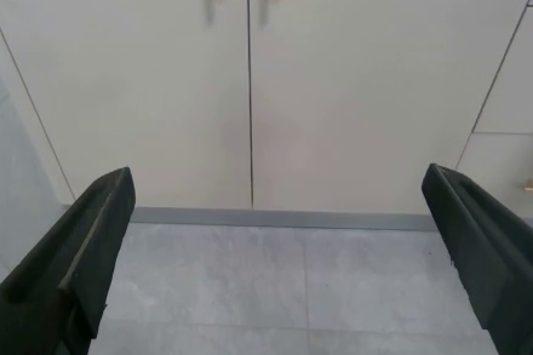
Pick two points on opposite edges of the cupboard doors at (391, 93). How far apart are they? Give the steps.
Real size ≈ 41.2 cm
Opposite edges: (252, 93), (485, 93)
Size in pixels = 485 − 252 = 233 px
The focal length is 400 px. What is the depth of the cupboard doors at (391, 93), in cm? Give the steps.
Depth = focal length × real size / size in pixels = 400 × 41.2 / 233 = 70.7 cm
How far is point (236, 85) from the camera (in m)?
0.706
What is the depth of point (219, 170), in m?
0.849
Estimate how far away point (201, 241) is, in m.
1.012
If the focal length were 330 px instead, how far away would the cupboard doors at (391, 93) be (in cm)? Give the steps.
Depth = focal length × real size / size in pixels = 330 × 41.2 / 233 = 58.4 cm
